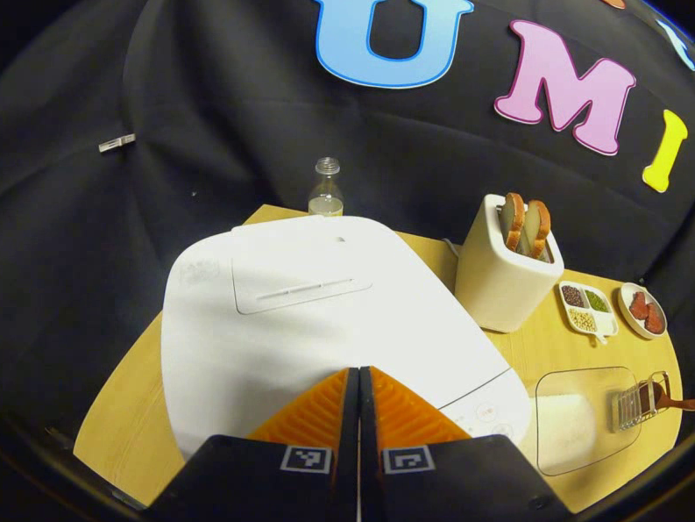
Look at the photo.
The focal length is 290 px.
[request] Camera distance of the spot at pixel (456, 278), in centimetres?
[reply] 49.0 centimetres
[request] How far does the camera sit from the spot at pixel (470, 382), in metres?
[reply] 0.149 metres
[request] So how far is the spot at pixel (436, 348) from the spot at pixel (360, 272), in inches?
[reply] 3.5 inches
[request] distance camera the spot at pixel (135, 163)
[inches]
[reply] 21.5 inches
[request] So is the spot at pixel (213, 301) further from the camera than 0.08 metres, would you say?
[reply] yes
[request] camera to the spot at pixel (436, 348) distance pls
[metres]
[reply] 0.169 metres
